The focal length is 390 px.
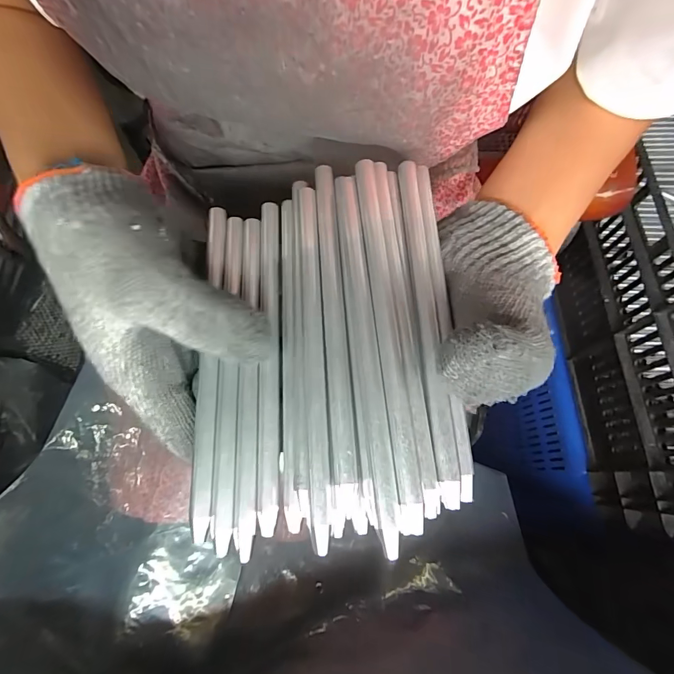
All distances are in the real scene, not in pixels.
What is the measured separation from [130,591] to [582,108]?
406mm

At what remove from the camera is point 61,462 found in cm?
31.6

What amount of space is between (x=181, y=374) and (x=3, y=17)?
0.242 meters

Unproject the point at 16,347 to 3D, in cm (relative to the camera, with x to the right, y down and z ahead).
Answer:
(-68.6, 2.3, 83.4)

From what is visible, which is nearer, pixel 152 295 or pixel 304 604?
pixel 152 295

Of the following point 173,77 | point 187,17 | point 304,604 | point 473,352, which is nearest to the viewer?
point 473,352

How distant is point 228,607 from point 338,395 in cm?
21.3

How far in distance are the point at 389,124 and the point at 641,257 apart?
348mm

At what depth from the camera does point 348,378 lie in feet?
0.502

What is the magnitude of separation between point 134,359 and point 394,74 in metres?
0.169

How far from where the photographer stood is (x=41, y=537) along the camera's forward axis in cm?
28.7

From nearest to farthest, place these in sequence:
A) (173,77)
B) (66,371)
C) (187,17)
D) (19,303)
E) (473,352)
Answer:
(473,352)
(187,17)
(173,77)
(19,303)
(66,371)

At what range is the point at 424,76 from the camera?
0.568 feet

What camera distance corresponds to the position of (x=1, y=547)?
27.7 centimetres

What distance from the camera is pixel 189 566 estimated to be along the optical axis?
0.868 ft

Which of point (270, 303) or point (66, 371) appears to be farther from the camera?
point (66, 371)

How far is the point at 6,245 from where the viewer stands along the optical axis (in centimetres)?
35.3

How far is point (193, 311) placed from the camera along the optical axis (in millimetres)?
152

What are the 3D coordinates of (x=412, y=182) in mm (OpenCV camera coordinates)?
(36, -74, 184)

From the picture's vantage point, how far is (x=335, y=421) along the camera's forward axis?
5.84 inches

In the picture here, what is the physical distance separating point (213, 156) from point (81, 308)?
6.51 inches

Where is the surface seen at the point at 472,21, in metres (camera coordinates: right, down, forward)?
(0.054, -0.126, 0.154)

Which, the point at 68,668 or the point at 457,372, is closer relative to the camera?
the point at 457,372
